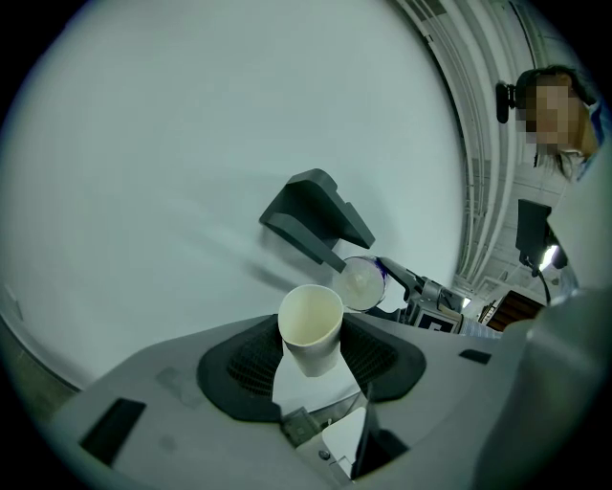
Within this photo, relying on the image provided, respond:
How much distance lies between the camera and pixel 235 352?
5.2 centimetres

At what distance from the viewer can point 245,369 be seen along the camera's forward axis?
0.057 meters

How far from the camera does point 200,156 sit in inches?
6.33

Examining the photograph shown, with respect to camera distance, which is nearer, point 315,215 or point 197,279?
point 197,279

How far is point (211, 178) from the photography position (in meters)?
0.178

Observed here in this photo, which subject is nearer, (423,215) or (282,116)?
(282,116)

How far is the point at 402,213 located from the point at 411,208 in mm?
78

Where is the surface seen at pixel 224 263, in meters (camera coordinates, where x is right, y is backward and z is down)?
(-0.140, -0.219, 0.032)

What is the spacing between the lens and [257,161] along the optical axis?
8.00 inches

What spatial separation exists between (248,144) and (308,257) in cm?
23.3

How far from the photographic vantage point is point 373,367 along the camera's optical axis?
67 mm

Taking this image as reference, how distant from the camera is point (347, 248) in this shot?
0.349 meters

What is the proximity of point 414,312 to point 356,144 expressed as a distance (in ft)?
1.145

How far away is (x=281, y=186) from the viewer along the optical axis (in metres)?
0.232

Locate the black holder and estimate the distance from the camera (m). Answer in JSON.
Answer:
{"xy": [316, 215], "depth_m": 0.276}

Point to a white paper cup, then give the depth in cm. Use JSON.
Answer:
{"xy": [313, 326], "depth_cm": 12.1}

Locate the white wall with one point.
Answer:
[173,173]

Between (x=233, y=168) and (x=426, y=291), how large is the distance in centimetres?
35.9

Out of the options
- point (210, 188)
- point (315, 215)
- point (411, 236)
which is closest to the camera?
point (210, 188)

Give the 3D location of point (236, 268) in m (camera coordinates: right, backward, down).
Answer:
(-0.124, -0.232, 0.042)
